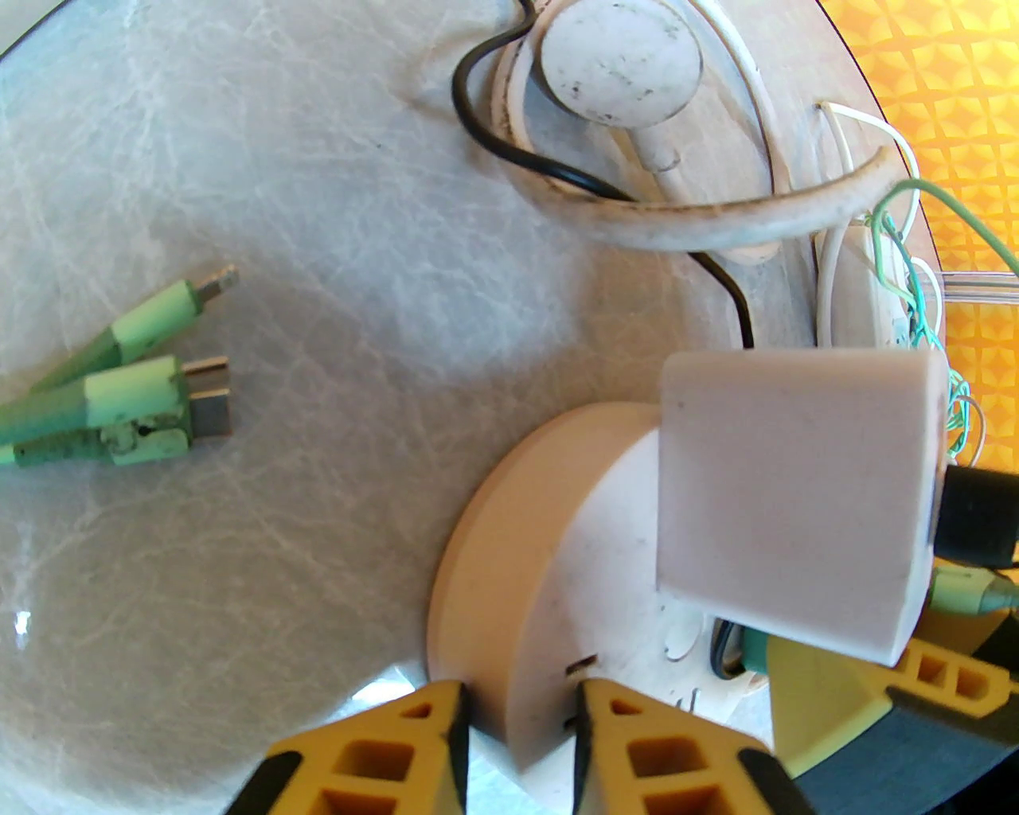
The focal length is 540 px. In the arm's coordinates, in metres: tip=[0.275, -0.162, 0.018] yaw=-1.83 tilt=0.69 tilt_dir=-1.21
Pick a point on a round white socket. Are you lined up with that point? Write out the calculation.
Round white socket: at (542, 540)
Spot straight below the gripper: (475, 671)
Gap right in the image ~ 0.006 m
Gap up in the image ~ 0.027 m
Image right, in the arm's axes = (cos(yaw), sin(yaw)) = (cos(-1.83), sin(-1.83)) = (-0.256, -0.967)
Image up, in the arm's axes = (-sin(yaw), cos(yaw)) = (0.967, -0.256)
Move = gap right * image right + gap up * image up = 0.006 * (-0.256, -0.967) + 0.027 * (0.967, -0.256) = (0.025, -0.013) m
Target = tip + move = (0.275, -0.162) + (0.025, -0.013) = (0.300, -0.175) m
Distance to move = sqrt(0.025**2 + (-0.013)**2) = 0.028 m
Lined up (within 0.02 m)? 0.028 >= 0.02, so no
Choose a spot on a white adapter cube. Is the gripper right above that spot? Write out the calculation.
White adapter cube: at (796, 501)
Spot straight below the gripper: (475, 671)
Gap right in the image ~ 0.033 m
Gap up in the image ~ 0.035 m
Image right, in the arm's axes = (cos(yaw), sin(yaw)) = (cos(-1.83), sin(-1.83)) = (-0.256, -0.967)
Image up, in the arm's axes = (-sin(yaw), cos(yaw)) = (0.967, -0.256)
Move = gap right * image right + gap up * image up = 0.033 * (-0.256, -0.967) + 0.035 * (0.967, -0.256) = (0.025, -0.041) m
Target = tip + move = (0.275, -0.162) + (0.025, -0.041) = (0.300, -0.203) m
Distance to move = sqrt(0.025**2 + (-0.041)**2) = 0.048 m
Lined up (within 0.02 m)? 0.048 >= 0.02, so no
